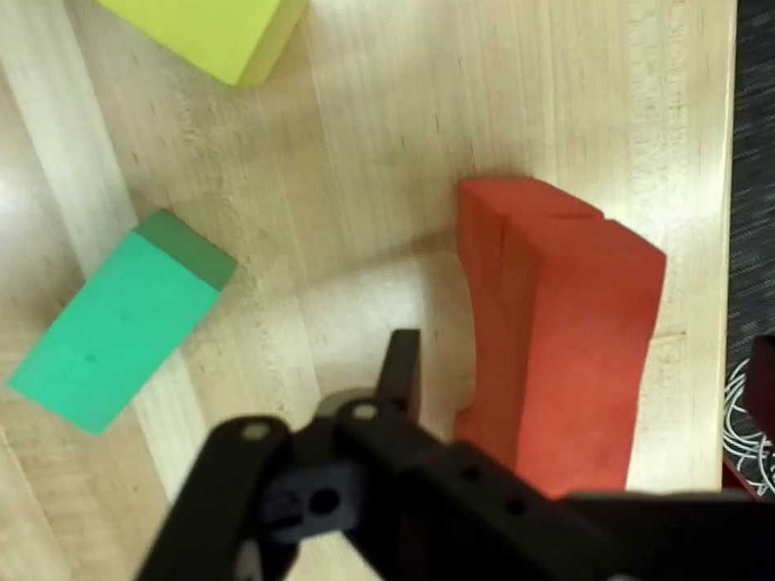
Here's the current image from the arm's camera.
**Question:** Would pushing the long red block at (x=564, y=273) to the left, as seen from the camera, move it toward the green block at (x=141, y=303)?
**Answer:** Yes.

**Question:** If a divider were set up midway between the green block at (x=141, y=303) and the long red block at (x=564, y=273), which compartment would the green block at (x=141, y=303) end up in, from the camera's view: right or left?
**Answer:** Left.

